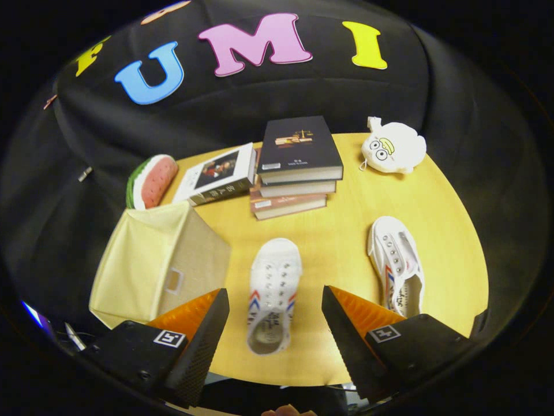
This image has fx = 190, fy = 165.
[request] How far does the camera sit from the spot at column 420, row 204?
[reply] 14.3 inches
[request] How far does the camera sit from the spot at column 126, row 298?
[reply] 9.7 inches
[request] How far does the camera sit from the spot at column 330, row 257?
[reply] 13.3 inches
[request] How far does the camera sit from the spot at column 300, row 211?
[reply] 17.1 inches
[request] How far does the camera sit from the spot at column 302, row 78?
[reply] 20.8 inches
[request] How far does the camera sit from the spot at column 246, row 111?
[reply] 25.5 inches
